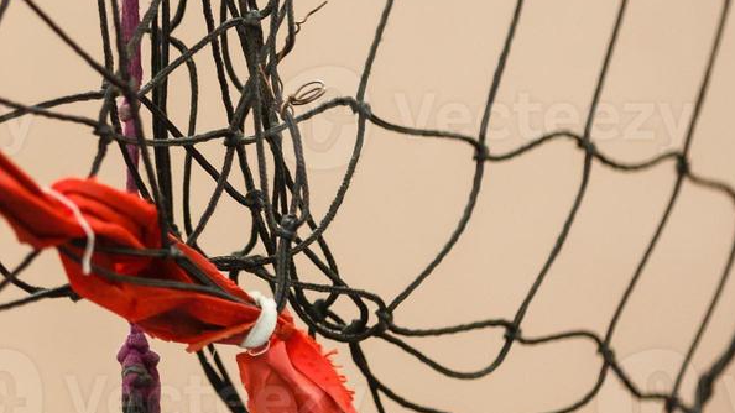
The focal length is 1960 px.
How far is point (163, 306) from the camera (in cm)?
87.8
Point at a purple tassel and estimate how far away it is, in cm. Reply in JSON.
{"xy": [130, 126], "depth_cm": 97.2}
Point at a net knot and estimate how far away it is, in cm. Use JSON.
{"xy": [146, 270], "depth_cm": 88.0}
